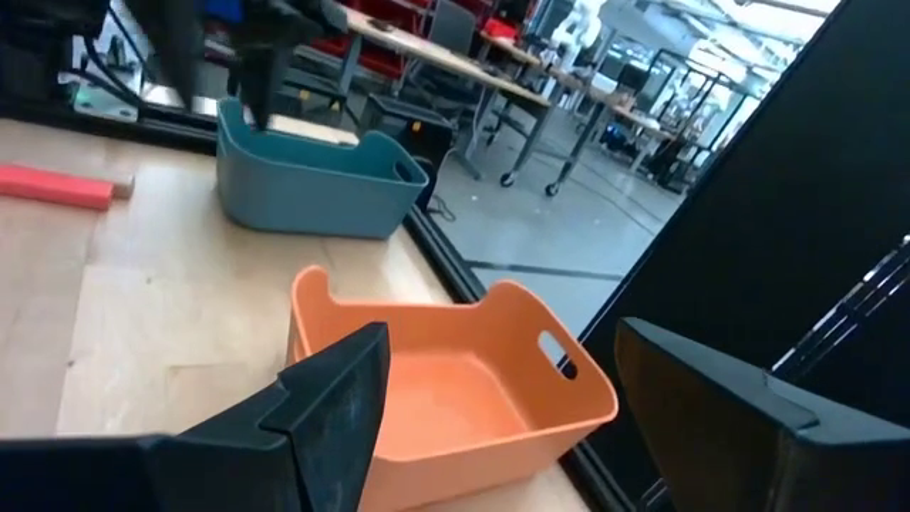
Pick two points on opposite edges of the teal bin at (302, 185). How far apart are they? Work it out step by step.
True size ≈ 18.8 cm
Edges: (217, 157), (412, 203)
Size in pixels = sqrt((412 - 217)^2 + (203 - 157)^2) = 200 px
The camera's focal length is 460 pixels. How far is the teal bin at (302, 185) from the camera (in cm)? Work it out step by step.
Distance = focal length * true size / size in pixels = 460 * 18.8 / 200 = 43.2 cm
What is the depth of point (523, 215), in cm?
344.1
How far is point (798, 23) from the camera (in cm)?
438.8
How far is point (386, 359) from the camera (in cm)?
10.1
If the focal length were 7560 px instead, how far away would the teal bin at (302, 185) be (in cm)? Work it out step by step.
Distance = focal length * true size / size in pixels = 7560 * 18.8 / 200 = 710.6 cm
